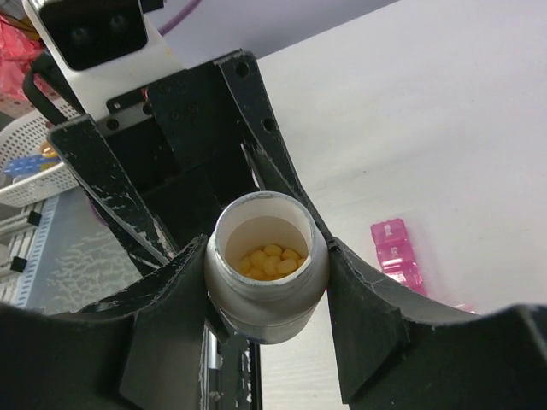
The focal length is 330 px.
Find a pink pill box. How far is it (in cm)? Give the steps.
Location: (395, 254)
Edge pixels: (380, 265), (414, 255)
Size in the image = √((414 − 380)² + (265 − 255)²) = 35 px
Actual size ≈ 3.8 cm
Depth = focal length × actual size / size in the image = 330 × 3.8 / 35 = 35.8 cm
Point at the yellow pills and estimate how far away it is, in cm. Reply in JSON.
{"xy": [269, 259], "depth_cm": 13.4}
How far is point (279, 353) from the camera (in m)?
0.403
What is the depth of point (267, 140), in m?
0.173
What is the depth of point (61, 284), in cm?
60.8
